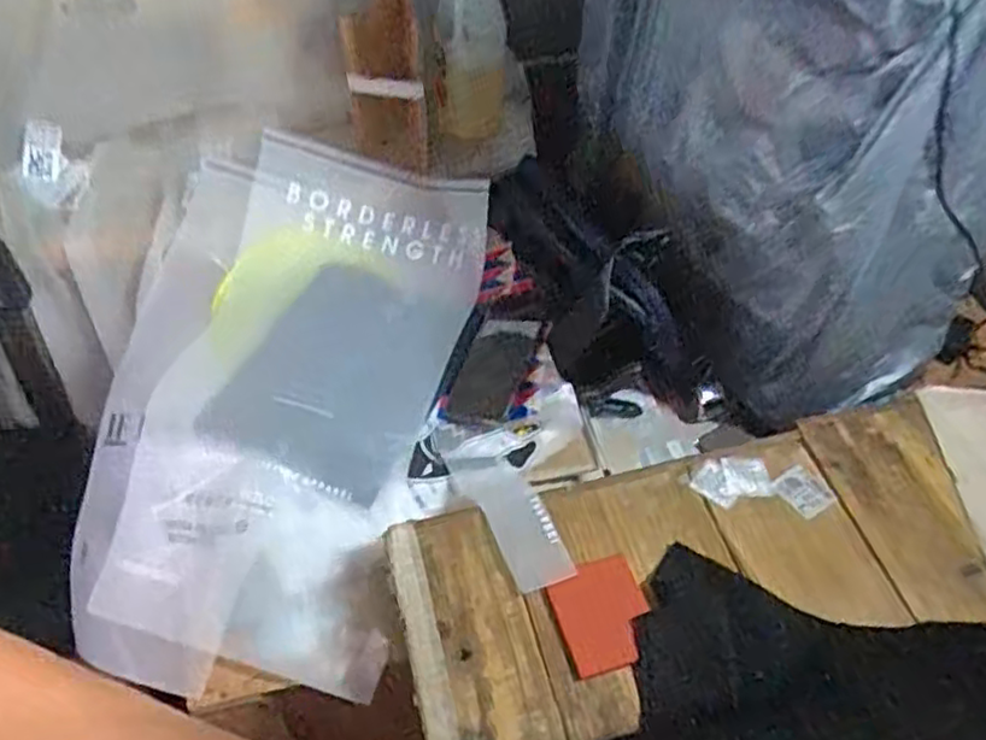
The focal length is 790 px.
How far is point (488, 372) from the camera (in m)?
0.871
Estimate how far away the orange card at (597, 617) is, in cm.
65.4
